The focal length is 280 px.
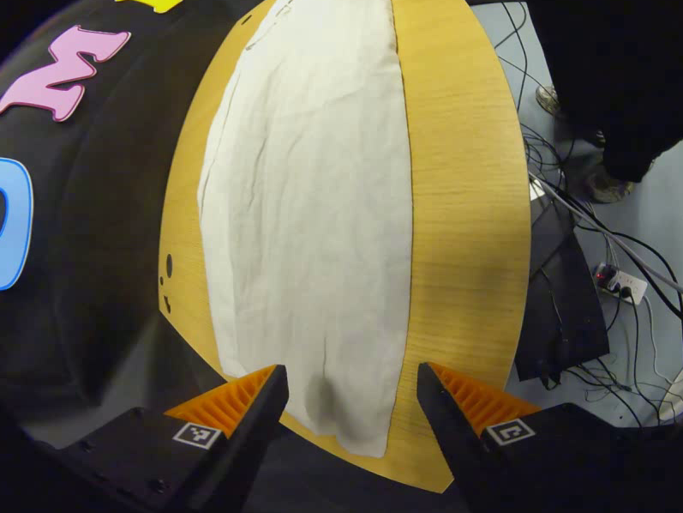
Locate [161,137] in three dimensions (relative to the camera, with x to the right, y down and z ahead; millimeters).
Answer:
(-493, -357, 560)

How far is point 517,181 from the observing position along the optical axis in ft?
0.388

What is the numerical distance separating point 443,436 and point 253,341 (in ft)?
0.681

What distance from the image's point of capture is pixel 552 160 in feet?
2.282

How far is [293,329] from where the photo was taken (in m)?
0.210

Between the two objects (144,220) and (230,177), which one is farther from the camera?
(144,220)

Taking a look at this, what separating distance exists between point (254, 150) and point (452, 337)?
0.879 feet

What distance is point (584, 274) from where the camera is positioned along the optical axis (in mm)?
378

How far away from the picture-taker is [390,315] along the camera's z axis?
0.162m

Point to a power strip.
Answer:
(620,280)

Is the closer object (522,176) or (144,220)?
(522,176)

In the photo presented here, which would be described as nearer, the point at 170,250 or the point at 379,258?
the point at 379,258

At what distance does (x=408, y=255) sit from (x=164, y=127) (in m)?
0.773

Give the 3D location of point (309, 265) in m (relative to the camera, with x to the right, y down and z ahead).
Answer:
(-0.024, 0.008, 0.202)

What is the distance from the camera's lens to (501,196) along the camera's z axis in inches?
4.89

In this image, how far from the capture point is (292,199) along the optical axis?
0.717 feet

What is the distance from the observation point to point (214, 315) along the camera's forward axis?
312 millimetres

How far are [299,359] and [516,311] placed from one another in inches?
6.39

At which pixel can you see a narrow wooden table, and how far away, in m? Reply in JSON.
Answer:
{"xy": [465, 190], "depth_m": 0.137}
